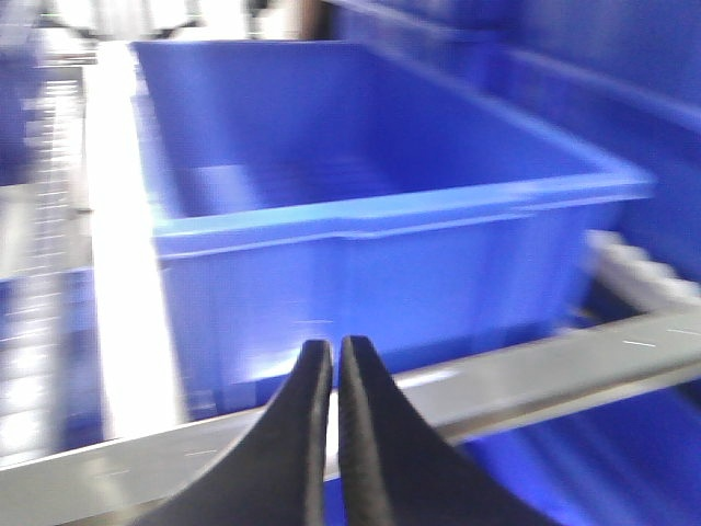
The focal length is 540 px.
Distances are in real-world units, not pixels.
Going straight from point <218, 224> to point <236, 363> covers 11.1 cm.
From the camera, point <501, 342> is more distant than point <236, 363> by 9.4 cm.
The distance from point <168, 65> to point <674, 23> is 57.2 cm.
